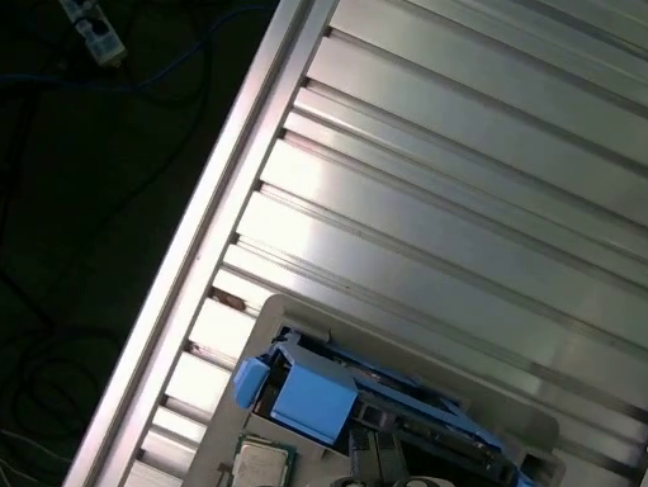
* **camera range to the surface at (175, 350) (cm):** 33.9
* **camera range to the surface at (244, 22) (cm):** 119.9
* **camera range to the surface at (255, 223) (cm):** 34.6
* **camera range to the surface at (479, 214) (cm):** 34.6
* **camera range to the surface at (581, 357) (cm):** 33.7
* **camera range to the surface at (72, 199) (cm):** 115.9
